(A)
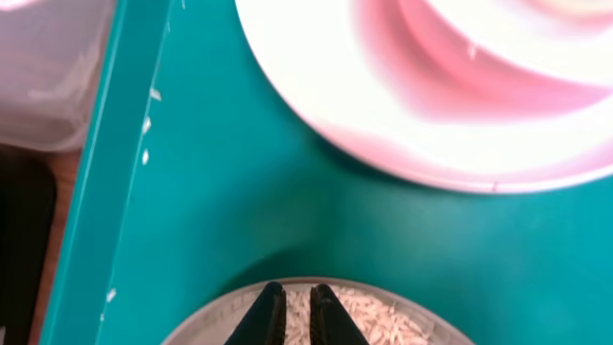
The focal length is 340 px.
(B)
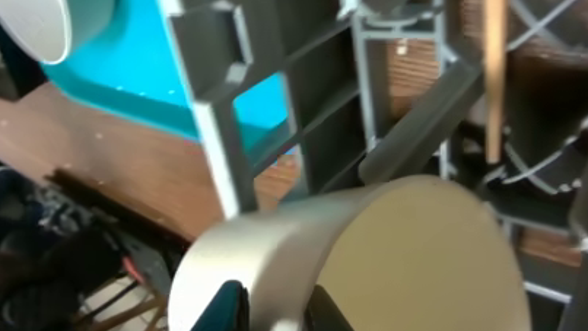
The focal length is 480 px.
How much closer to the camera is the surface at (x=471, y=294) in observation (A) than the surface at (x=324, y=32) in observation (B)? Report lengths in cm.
6.0 centimetres
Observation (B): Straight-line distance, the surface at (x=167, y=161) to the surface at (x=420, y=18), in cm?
about 27.1 centimetres
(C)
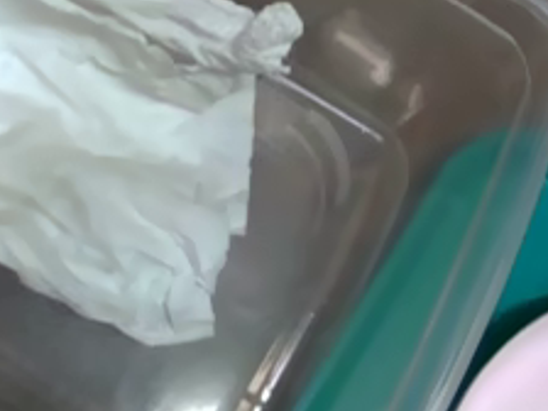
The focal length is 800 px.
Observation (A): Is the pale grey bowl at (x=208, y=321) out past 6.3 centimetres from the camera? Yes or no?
yes
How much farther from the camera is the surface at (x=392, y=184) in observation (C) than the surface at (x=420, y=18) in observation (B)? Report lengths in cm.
13.4 centimetres
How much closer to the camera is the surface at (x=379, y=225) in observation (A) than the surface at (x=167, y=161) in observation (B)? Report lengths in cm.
26.2 centimetres
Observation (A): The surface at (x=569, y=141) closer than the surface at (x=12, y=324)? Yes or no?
yes
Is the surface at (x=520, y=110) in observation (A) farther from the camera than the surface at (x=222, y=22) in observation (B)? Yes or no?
no
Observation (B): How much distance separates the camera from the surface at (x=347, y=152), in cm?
about 23.6 centimetres
